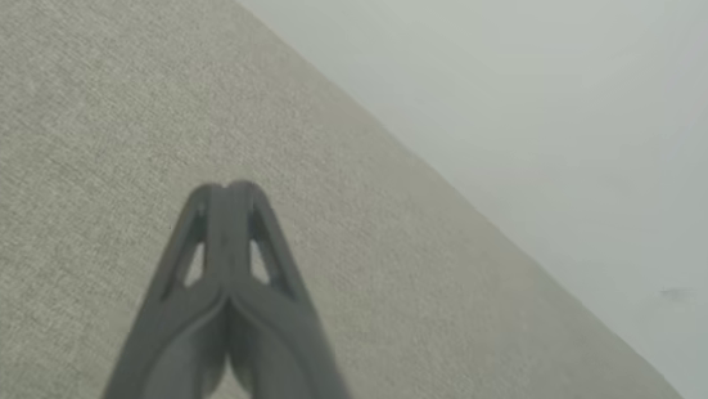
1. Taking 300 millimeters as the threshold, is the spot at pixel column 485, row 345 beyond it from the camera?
Yes.
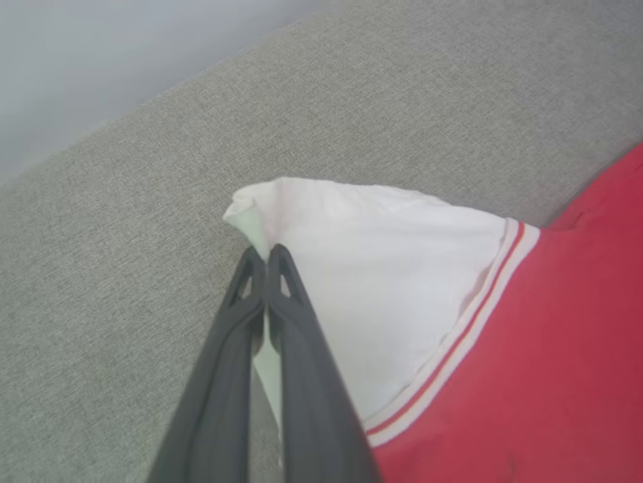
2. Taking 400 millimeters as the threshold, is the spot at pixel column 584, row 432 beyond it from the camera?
No.
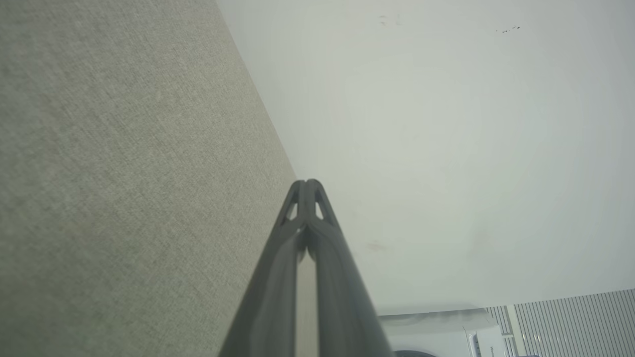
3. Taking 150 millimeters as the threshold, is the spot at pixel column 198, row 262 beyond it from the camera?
Yes.
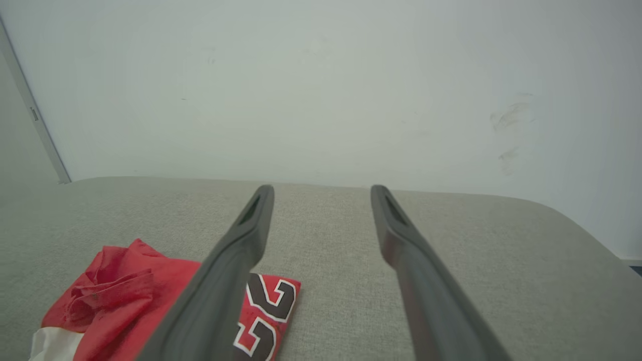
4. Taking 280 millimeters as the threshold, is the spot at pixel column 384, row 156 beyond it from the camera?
Yes.
